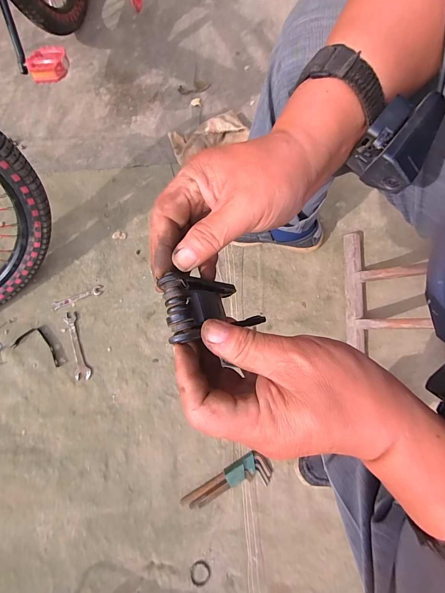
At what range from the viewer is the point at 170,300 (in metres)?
0.199

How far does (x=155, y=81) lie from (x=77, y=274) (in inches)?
23.23

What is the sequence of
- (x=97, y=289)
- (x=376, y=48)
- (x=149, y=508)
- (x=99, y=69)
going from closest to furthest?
1. (x=376, y=48)
2. (x=149, y=508)
3. (x=97, y=289)
4. (x=99, y=69)

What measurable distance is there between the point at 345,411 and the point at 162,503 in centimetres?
56.7

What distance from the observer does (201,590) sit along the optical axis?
0.571 meters

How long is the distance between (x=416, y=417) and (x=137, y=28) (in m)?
1.188

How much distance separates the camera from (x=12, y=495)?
546mm

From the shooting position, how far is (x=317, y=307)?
71.5 cm

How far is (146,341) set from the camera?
0.661 metres

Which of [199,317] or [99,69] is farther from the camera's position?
[99,69]

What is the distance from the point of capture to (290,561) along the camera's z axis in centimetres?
60.1

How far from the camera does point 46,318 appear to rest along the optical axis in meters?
0.650

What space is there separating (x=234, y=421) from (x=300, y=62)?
0.331 meters

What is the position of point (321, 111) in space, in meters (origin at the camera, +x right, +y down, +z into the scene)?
(0.067, -0.126, 0.198)

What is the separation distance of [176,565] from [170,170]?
2.757 feet

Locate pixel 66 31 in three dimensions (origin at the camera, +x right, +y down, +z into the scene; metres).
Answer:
(-0.438, -0.748, 0.766)

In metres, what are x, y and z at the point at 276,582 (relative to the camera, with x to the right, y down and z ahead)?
(0.096, 0.517, 0.584)

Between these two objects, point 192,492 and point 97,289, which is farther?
point 97,289

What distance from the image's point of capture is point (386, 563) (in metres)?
0.273

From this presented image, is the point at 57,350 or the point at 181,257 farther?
the point at 57,350

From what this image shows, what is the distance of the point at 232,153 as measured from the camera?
19.1 cm

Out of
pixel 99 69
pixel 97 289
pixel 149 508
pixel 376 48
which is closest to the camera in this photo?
pixel 376 48

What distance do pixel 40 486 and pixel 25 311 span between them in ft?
1.147
